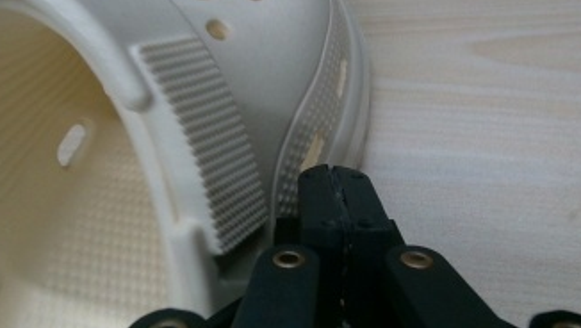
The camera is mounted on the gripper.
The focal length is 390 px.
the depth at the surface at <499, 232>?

129 mm

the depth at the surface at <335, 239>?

75 mm

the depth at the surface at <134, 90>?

65 mm

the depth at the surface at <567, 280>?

117 mm

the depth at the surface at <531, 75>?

155 mm

